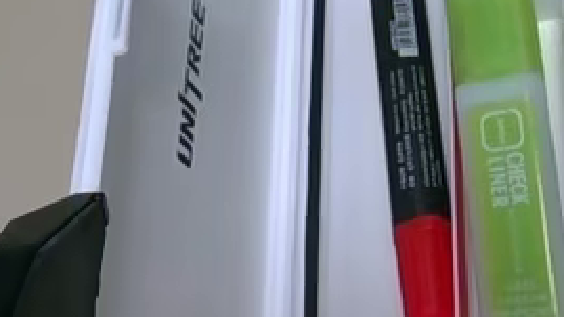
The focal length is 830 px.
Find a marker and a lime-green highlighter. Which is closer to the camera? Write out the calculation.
Marker: at (411, 124), depth ≈ 25.4 cm
Lime-green highlighter: at (514, 213), depth ≈ 22.8 cm
Comparison: 22.8 < 25.4
Answer: lime-green highlighter
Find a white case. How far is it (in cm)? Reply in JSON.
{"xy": [229, 276], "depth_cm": 23.7}
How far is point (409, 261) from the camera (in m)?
0.24
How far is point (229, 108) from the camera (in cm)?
25.4
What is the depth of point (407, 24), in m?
0.27
